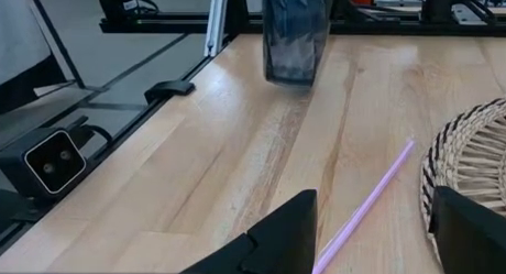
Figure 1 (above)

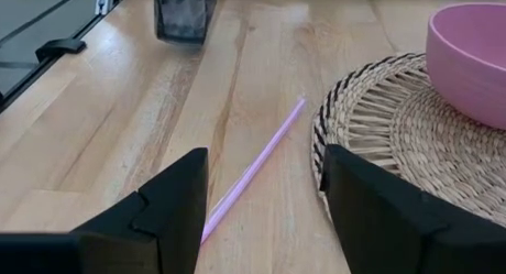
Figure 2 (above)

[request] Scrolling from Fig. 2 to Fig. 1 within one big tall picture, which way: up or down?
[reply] up
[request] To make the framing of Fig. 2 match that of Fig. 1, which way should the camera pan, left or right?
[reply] left
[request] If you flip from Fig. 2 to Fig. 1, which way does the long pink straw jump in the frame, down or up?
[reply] down
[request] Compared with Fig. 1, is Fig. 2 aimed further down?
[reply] yes
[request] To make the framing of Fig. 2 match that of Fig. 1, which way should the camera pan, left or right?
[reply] left
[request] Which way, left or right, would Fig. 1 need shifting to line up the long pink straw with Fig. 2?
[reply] left
